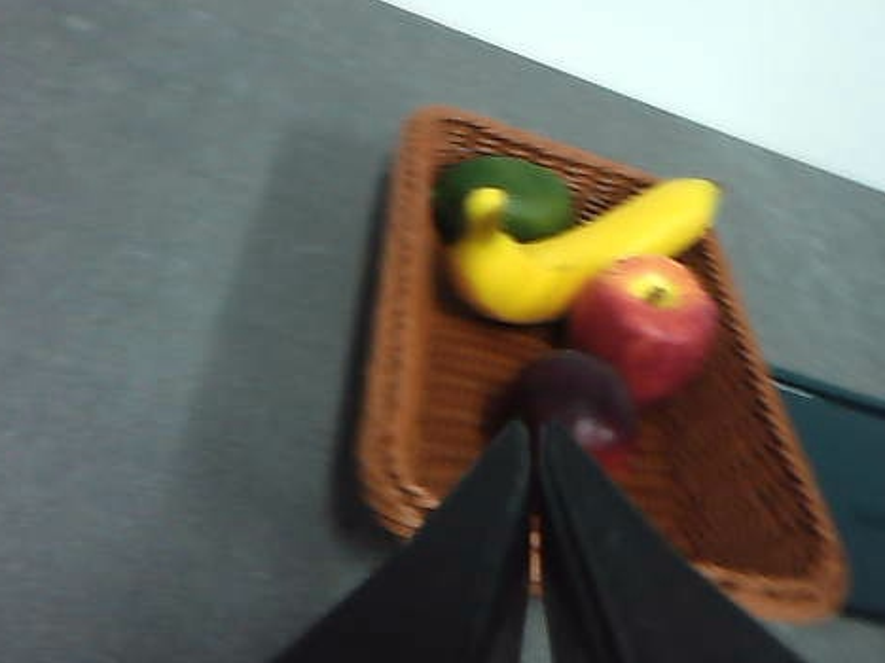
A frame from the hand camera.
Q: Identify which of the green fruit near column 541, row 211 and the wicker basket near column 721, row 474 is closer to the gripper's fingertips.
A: The wicker basket.
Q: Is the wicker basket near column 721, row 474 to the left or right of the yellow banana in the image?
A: Right.
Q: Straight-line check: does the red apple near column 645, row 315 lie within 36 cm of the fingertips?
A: Yes.
